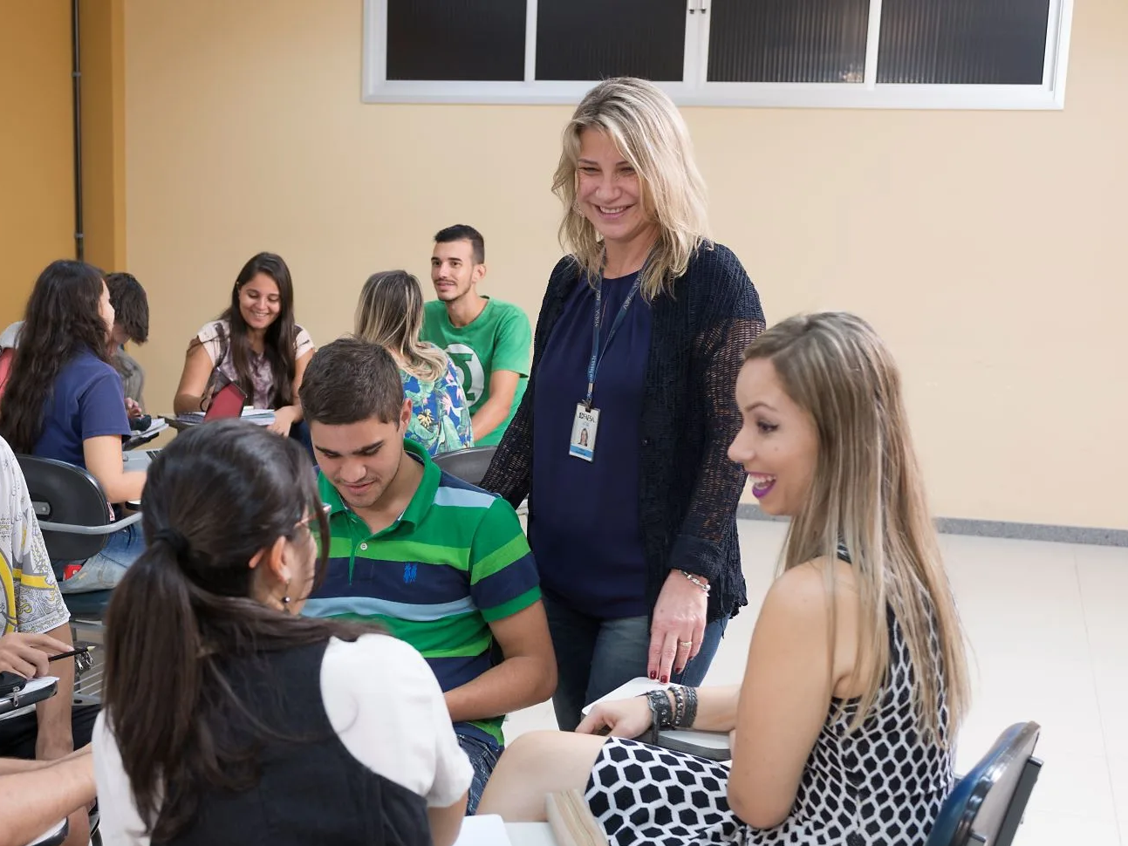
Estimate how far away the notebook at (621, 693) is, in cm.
196.2
